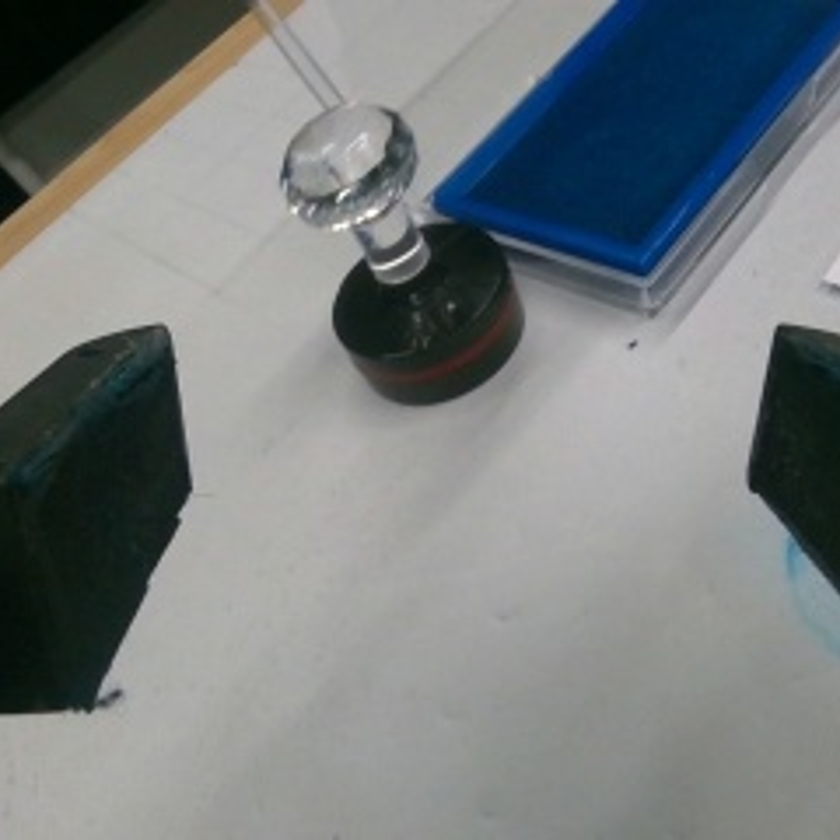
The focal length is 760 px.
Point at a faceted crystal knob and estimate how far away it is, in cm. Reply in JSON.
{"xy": [351, 162], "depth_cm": 17.7}
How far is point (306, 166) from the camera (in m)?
0.180
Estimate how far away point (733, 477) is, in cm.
16.9
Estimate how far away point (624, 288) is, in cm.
20.2
